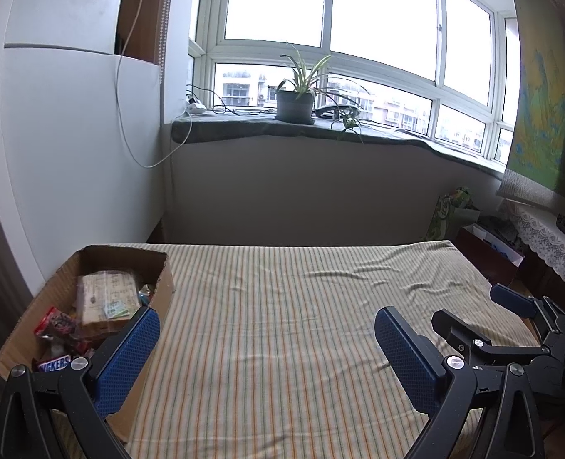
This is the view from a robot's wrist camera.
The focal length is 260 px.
Estimate the distance between the camera and the striped tablecloth seen at (293, 332).

31.3 cm

Give the 3D distance separating the spot at pixel (452, 77) and the striped tablecloth seen at (293, 332).

206.9 cm

distance from the spot at pixel (80, 337) to the pale wrapped packet seen at (108, 298)?

6.1 cm

What's the camera depth reading for the pale wrapped packet seen at (108, 298)?

24.4 cm

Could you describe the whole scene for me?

Two dark gripper fingers with blue inner pads reach in from the bottom corners, over a striped cloth with a cardboard box of wrapped items at the left. Behind it, a potted plant sits on the sill of a wide, bright window with buildings outside. A white cord hangs by the pale panels on the left, and a colorful hanging is at the upper right.

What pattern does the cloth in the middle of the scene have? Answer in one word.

Striped

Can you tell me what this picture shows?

A robot's view of a surface covered with a striped cloth, with an open cardboard box of packaged items on the left and a plant on a windowsill behind.

